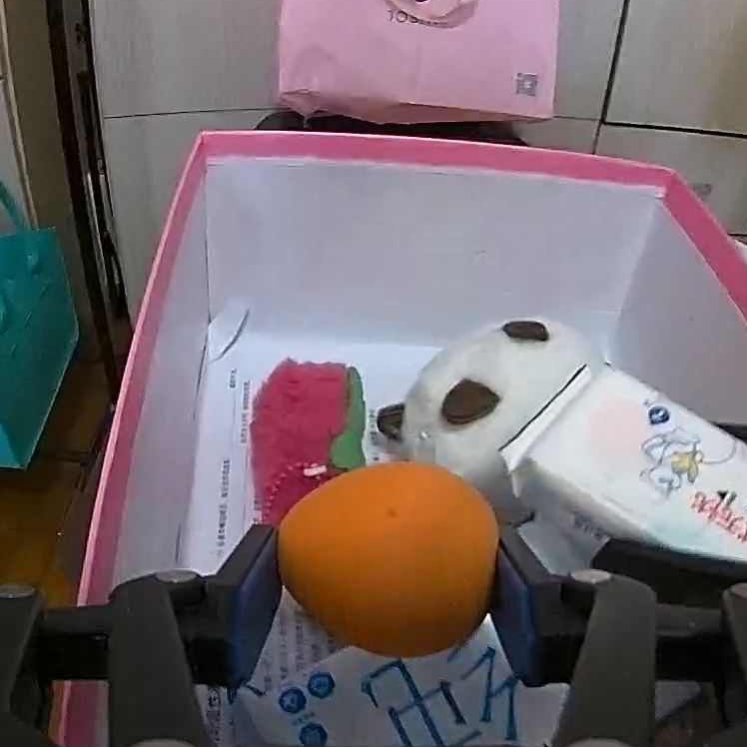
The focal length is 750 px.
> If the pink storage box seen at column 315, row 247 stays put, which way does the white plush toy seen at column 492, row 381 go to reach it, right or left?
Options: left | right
left
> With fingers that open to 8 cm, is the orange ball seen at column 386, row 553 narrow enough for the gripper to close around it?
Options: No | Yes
Yes
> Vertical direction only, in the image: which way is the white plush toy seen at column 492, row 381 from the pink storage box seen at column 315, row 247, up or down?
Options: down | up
down
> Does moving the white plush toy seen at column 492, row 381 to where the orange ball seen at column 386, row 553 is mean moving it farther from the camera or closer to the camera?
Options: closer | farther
closer
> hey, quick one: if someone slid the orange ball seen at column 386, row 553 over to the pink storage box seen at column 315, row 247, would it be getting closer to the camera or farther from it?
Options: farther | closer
farther
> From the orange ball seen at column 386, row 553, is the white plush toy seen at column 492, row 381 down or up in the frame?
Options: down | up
up
